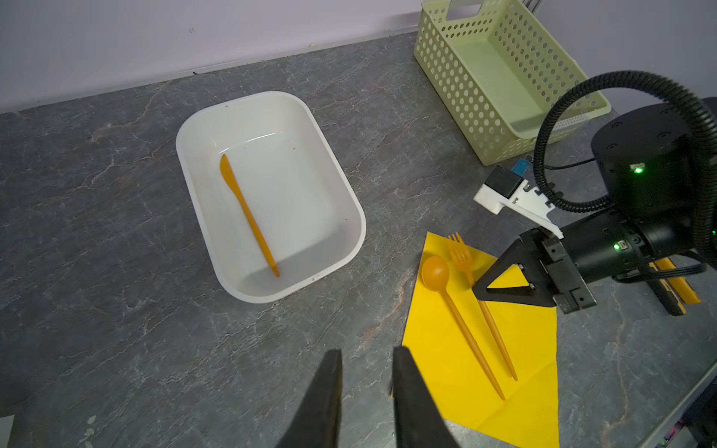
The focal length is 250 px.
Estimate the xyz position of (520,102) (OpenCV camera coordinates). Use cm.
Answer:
(30.7, -21.5, 49.3)

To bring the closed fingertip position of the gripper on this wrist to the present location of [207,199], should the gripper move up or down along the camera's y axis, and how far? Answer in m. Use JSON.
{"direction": "up", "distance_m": 0.074}

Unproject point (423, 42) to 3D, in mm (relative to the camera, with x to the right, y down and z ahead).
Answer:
(109, -305, 462)

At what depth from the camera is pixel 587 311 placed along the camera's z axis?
0.358 metres

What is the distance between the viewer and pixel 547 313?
0.348 metres

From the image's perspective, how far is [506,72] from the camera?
52.0 cm

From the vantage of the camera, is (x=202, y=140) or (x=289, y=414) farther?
(x=202, y=140)

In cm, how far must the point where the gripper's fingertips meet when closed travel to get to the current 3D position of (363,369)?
22.9

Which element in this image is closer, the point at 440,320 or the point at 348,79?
the point at 440,320

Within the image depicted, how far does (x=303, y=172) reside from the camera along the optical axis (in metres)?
0.373

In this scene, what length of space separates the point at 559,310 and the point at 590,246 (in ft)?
0.539

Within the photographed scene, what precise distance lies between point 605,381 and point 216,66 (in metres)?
0.736

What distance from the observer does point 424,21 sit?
440 mm

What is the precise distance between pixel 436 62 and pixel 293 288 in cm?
42.9

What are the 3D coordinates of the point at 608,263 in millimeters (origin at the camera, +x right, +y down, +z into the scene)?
(224, 36, 231)

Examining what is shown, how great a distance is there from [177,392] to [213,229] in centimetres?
16.2

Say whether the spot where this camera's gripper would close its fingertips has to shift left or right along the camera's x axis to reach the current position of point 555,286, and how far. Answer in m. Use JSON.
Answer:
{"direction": "right", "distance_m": 0.190}

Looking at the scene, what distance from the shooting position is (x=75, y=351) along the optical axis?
26.5 cm

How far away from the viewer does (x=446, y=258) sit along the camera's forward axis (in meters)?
0.357

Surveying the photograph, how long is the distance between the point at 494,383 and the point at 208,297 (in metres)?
0.355

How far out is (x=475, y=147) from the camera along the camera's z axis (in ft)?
1.403

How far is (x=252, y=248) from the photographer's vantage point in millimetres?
324

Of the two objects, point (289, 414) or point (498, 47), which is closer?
point (289, 414)

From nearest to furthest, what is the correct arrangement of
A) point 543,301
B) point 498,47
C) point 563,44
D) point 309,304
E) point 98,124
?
point 543,301, point 309,304, point 98,124, point 498,47, point 563,44

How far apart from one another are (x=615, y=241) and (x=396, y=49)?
46.9 centimetres

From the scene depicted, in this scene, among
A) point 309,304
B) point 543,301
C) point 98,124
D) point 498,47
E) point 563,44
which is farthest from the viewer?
point 563,44

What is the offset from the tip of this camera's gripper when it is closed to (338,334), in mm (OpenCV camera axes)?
(-29, 77, 210)
